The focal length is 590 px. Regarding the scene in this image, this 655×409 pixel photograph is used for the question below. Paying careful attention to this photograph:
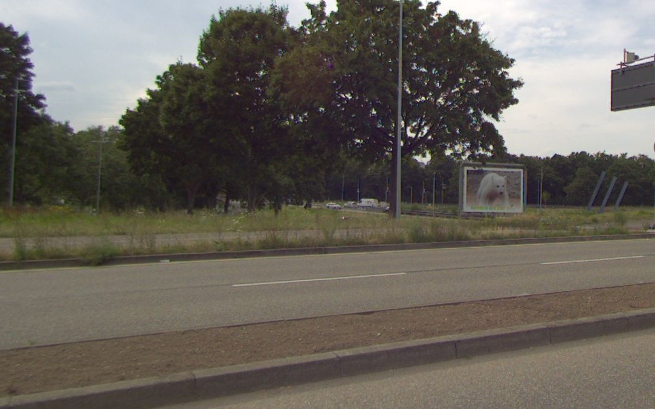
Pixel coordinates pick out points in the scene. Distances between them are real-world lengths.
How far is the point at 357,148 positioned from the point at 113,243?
81.4ft

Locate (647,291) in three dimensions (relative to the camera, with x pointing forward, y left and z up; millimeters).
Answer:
(6380, -3640, -968)

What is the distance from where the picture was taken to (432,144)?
39.8 m

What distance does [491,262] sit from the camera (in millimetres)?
10301

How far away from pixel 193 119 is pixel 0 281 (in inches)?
1236

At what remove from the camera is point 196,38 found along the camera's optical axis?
4173 centimetres

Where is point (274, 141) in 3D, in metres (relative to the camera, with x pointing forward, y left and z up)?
(41.85, 3.57, 4.19)

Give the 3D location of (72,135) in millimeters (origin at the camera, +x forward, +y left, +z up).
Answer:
(79403, 31182, 8418)

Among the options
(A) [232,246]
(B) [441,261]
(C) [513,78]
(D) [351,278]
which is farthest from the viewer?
(C) [513,78]

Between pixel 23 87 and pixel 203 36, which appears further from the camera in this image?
pixel 23 87

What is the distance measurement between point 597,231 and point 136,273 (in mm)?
13445

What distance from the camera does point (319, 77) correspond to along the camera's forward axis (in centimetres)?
2948

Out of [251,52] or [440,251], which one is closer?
[440,251]

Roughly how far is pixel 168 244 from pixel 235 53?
25761 mm

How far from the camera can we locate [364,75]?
1091 inches

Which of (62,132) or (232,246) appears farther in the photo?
(62,132)

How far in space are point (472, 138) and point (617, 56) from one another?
37.1 ft

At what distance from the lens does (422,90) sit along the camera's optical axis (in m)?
32.5

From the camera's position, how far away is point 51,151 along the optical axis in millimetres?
73657

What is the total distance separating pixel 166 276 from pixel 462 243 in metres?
7.44

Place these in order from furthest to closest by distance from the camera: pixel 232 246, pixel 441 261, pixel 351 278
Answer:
1. pixel 232 246
2. pixel 441 261
3. pixel 351 278

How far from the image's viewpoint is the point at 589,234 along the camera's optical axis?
16.6 m

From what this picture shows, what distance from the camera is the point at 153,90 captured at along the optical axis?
46710 millimetres
